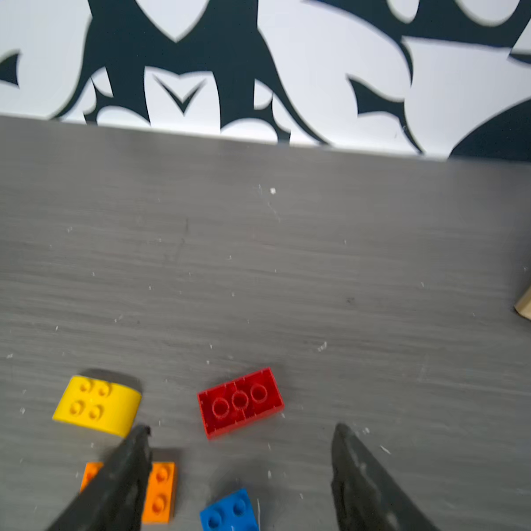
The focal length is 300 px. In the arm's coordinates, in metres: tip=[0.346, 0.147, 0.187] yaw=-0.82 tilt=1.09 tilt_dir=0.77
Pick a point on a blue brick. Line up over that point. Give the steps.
Blue brick: at (230, 509)
Going straight down, the gripper lands at: (251, 473)
Offset right in the image ≈ -0.013 m
Offset up in the image ≈ -0.020 m
Image right, in the arm's axes = (cos(yaw), sin(yaw)) = (cos(-0.82), sin(-0.82)) = (0.682, -0.731)
Image up, in the arm's axes = (-sin(yaw), cos(yaw)) = (0.731, 0.682)
Move = offset right · image right + offset up · image up = -0.013 · (0.682, -0.731) + (-0.020) · (0.731, 0.682) = (-0.023, -0.004) m
Target = tip + move = (0.346, 0.147) + (-0.023, -0.004) = (0.323, 0.143) m
Length of the move = √((-0.023)² + (-0.004)²) = 0.023 m
Lined up before the move (within 0.02 m)? 0.023 ≥ 0.02, so no
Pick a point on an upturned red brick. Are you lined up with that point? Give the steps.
Upturned red brick: at (240, 402)
Going straight down, the gripper lands at: (251, 473)
Offset right in the image ≈ -0.009 m
Offset up in the image ≈ 0.042 m
Image right, in the arm's axes = (cos(yaw), sin(yaw)) = (cos(-0.82), sin(-0.82)) = (0.682, -0.731)
Image up, in the arm's axes = (-sin(yaw), cos(yaw)) = (0.731, 0.682)
Move = offset right · image right + offset up · image up = -0.009 · (0.682, -0.731) + 0.042 · (0.731, 0.682) = (0.025, 0.035) m
Target = tip + move = (0.346, 0.147) + (0.025, 0.035) = (0.371, 0.182) m
Length of the move = √(0.025² + 0.035²) = 0.043 m
Lined up (within 0.02 m)? 0.043 ≥ 0.02, so no
